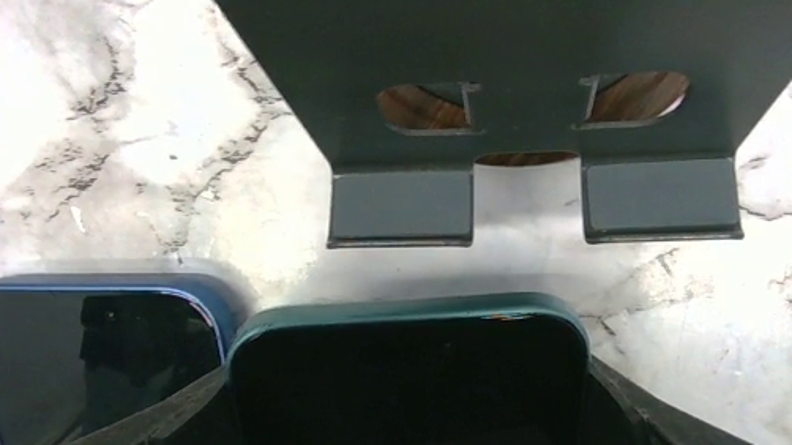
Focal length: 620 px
Straight-line range from the fingertips to the phone near (409, 426): 2.0 centimeters.
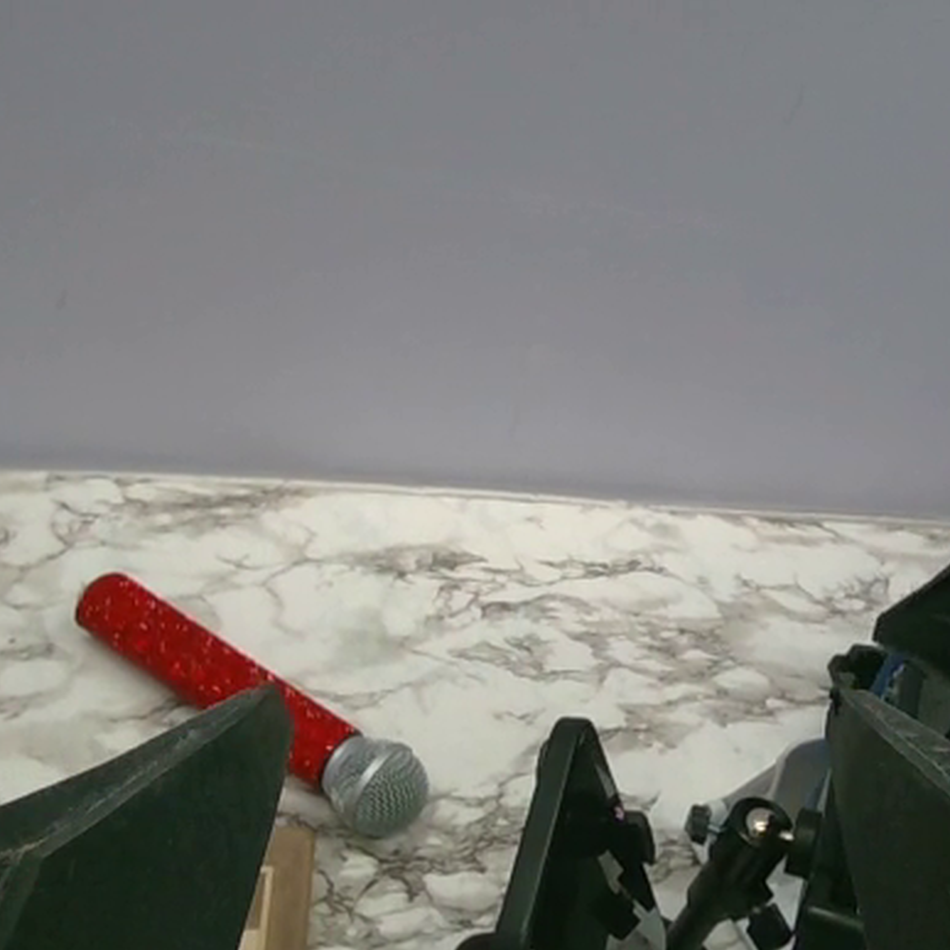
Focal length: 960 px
Straight-line range from the fingertips to the red microphone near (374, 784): 37.1 centimeters.
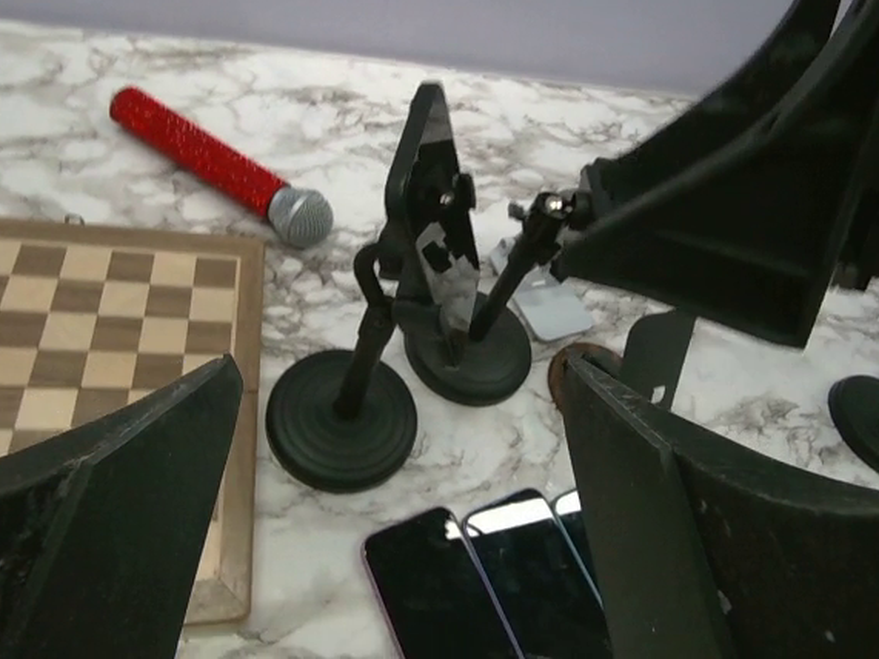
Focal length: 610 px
Straight-line range from the fingertips to the black phone near (431, 588): 29.9 centimeters.
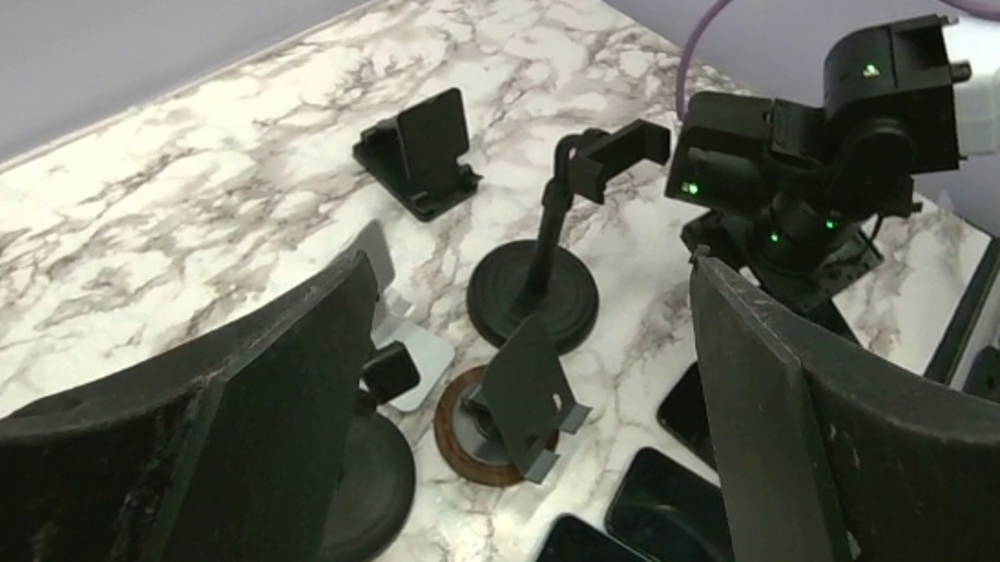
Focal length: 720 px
Straight-line range from the fingertips to the stand near (502, 415): 33.4 centimeters.
